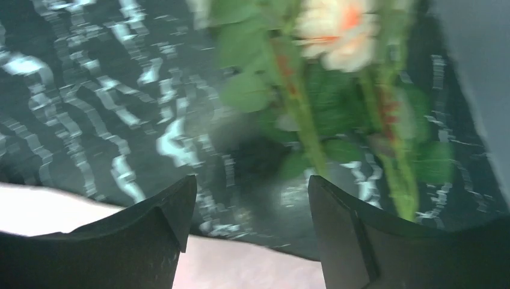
Operator: What side-to-side motion aligns the claw with the cream bloom at pixel column 337, row 27? Tell me briefly.
Robot: Around 0.053m to the right.
Operator: How far forward is the cream bloom at pixel column 337, row 27, measured from the fingertips along where the gripper points? Tell me briefly.
Robot: Roughly 0.077m ahead of the tips.
